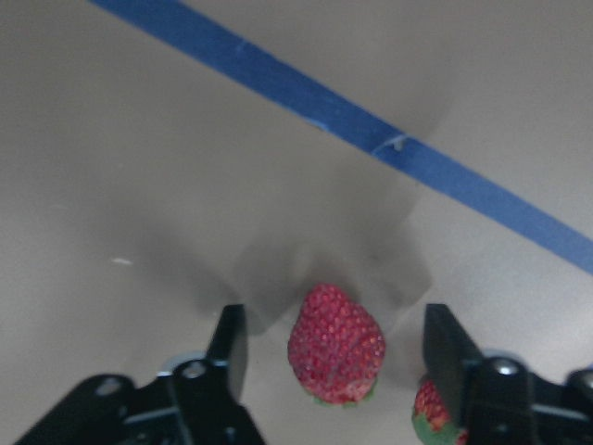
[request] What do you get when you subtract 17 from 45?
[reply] It is 28.
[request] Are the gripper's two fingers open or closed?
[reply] Open
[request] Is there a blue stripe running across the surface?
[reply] Yes, there is.
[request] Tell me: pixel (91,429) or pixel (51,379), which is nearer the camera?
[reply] pixel (91,429)
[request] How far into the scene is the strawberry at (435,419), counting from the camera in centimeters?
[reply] 15.8
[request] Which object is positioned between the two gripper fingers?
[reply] A red strawberry is between the two gripper fingers.
